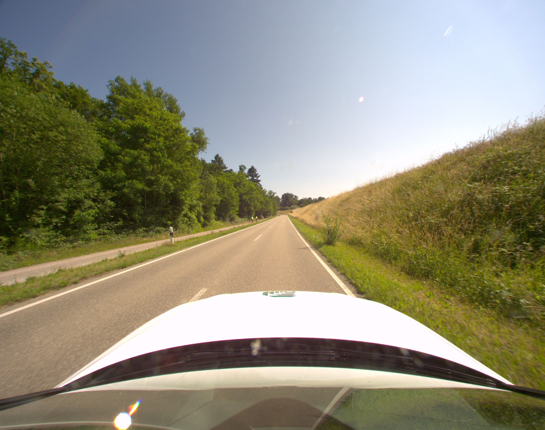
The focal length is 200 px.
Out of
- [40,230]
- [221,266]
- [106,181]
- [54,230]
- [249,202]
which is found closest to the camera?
[221,266]

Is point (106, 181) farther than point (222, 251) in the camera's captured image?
Yes

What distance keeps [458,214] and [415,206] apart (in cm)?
336

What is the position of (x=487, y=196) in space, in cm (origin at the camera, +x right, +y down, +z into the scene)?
(603, -49, 583)

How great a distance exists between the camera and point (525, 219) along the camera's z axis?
4736mm

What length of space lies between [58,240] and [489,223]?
1753cm

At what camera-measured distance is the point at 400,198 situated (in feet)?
31.3

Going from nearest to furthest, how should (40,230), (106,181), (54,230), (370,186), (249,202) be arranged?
(40,230)
(54,230)
(106,181)
(370,186)
(249,202)

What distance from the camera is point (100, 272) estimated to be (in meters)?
5.46

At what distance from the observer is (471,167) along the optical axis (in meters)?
8.18

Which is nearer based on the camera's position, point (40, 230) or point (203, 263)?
point (203, 263)

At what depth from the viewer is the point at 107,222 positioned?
570 inches

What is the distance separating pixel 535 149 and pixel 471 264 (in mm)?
5940

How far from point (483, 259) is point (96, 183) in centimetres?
1881

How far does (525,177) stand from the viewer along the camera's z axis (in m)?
5.42

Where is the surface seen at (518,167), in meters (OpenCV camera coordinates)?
(7.43, -1.41, 6.24)

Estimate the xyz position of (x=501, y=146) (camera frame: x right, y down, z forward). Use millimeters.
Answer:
(8465, -2521, 7664)

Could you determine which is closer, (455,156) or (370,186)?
(455,156)

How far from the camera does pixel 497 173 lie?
22.8ft

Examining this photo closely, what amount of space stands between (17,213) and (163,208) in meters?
9.44

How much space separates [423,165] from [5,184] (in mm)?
23728

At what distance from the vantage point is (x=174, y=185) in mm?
17073

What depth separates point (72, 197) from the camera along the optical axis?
11411 mm
